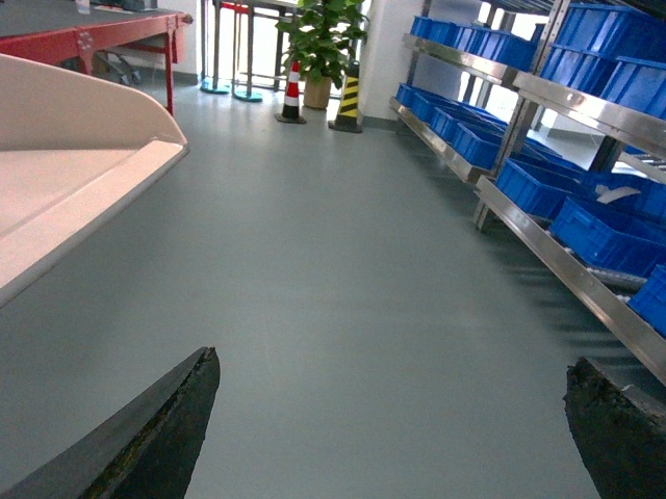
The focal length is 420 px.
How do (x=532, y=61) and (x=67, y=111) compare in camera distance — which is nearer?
(x=67, y=111)

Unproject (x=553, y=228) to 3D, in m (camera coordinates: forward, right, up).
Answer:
(1.925, 0.990, 0.138)

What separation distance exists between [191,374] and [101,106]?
237mm

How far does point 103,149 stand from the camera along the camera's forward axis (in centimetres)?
26.3

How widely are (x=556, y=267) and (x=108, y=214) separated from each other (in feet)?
6.015

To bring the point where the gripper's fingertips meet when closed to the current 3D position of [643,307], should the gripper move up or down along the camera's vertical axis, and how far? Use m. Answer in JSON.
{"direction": "down", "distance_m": 0.149}

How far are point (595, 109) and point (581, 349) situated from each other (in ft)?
3.257

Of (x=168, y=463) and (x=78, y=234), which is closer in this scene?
(x=168, y=463)

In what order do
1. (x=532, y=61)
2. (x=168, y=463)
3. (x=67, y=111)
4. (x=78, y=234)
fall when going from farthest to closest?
(x=532, y=61), (x=67, y=111), (x=78, y=234), (x=168, y=463)

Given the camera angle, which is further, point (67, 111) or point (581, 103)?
point (581, 103)

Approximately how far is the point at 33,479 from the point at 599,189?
8.751 feet

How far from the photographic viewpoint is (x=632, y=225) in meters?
1.999

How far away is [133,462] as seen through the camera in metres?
0.070

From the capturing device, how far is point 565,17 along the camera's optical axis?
1.968 meters

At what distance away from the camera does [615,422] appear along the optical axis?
0.256 ft

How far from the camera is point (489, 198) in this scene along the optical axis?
2.274m

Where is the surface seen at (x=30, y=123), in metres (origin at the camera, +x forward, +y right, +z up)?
(0.252, -0.188, 0.082)

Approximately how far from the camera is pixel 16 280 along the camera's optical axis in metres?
0.160

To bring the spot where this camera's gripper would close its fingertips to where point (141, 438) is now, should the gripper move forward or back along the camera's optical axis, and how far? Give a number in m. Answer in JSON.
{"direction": "back", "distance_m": 0.029}

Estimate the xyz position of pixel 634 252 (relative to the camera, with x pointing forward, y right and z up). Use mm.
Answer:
(1678, 1195, 23)

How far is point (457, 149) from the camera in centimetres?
272.9

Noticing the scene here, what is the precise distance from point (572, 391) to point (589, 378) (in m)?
0.010

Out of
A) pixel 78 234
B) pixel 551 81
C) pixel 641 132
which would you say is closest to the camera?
pixel 78 234

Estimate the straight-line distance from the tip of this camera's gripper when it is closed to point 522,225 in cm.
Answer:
207.0

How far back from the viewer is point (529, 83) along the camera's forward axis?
2.005 meters

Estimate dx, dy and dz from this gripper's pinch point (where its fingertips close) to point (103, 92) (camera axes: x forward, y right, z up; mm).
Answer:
(154, -154, 125)

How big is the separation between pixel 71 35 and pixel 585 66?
7.057 ft
